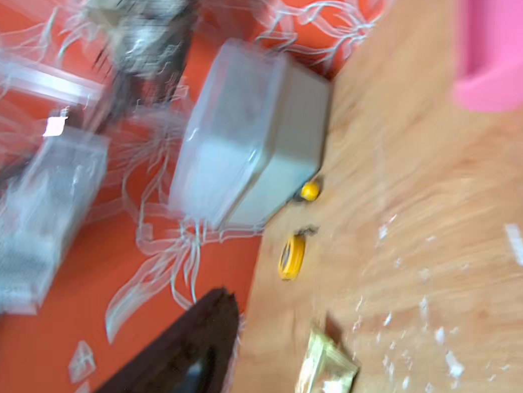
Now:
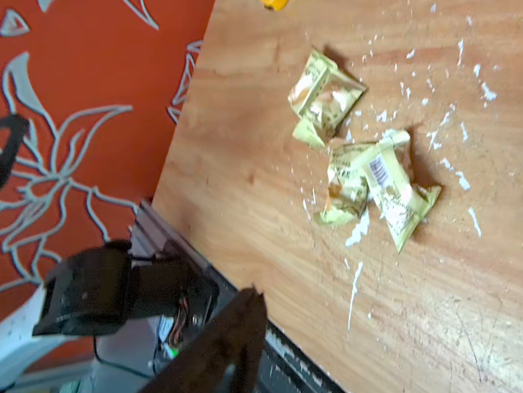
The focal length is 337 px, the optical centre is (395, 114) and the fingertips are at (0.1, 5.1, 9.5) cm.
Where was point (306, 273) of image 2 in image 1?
out of view
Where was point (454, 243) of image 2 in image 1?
out of view
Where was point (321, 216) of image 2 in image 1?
out of view
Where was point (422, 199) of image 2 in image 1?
out of view
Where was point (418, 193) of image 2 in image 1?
out of view
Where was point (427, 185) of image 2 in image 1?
out of view
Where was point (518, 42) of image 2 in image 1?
[466, 296]
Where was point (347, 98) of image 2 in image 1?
[340, 388]
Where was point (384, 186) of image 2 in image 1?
out of view
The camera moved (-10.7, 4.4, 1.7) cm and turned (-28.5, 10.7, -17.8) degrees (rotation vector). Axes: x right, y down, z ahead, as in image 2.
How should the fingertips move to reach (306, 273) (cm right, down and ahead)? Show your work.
In image 1: out of view, so can't triangulate
Depth ≈ 32.9 cm
Right of the camera ≈ -8.7 cm
Down from the camera ≈ 14.5 cm
Offset = (right, down, depth) − fingertips = (-8.7, 14.5, 32.9) − (0.1, 5.1, 9.5) = (-8.8, 9.4, 23.4) cm
Is that point where the fingertips would close? no
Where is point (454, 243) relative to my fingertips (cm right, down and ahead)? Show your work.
In image 1: out of view, so can't triangulate
Depth ≈ 24.0 cm
Right of the camera ≈ 4.2 cm
Down from the camera ≈ 8.6 cm
Offset = (right, down, depth) − fingertips = (4.2, 8.6, 24.0) − (0.1, 5.1, 9.5) = (4.1, 3.5, 14.5) cm
Is that point where the fingertips would close? no
